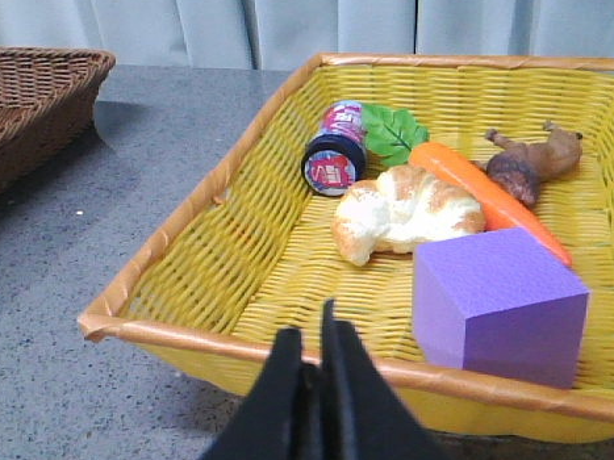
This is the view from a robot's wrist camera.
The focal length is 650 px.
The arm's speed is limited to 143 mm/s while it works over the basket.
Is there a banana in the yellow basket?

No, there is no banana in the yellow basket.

I'd like the distance from the camera to the yellow basket near (217, 239).

approx. 39.6 cm

In terms of depth, which comes first from the camera: the carrot near (487, 196) or pixel (195, 364)?

pixel (195, 364)

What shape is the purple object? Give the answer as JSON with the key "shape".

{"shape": "box-shaped"}

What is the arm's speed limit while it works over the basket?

The arm's speed limit is 143 mm/s.

Could you check if the purple block near (501, 305) is closer to the camera than 49 cm? Answer yes or no.

yes

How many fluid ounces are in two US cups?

16 fluid ounces

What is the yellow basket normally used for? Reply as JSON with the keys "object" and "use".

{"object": "yellow basket", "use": "holding or carrying items"}

